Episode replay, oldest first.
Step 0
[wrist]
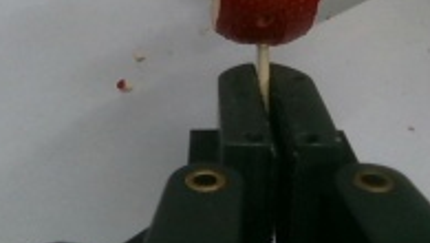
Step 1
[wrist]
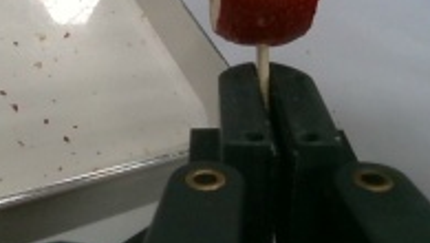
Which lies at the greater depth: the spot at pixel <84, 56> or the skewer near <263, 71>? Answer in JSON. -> {"estimate": "spot at pixel <84, 56>"}
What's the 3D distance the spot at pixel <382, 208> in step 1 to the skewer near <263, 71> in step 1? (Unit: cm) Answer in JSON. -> {"estimate_cm": 4.2}
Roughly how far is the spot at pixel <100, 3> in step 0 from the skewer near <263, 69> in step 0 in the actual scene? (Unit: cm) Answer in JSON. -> {"estimate_cm": 7.3}
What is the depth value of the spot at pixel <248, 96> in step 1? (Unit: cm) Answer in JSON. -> {"estimate_cm": 9.3}
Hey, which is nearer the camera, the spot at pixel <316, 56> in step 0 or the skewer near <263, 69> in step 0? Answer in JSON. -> {"estimate": "skewer near <263, 69> in step 0"}
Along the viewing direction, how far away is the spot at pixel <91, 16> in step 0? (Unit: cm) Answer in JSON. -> {"estimate_cm": 14.3}
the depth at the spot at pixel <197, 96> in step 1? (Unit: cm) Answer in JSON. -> {"estimate_cm": 19.9}
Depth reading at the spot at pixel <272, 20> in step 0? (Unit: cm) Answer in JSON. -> {"estimate_cm": 8.6}
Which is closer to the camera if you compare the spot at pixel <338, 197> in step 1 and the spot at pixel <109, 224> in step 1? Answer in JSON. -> {"estimate": "spot at pixel <338, 197> in step 1"}
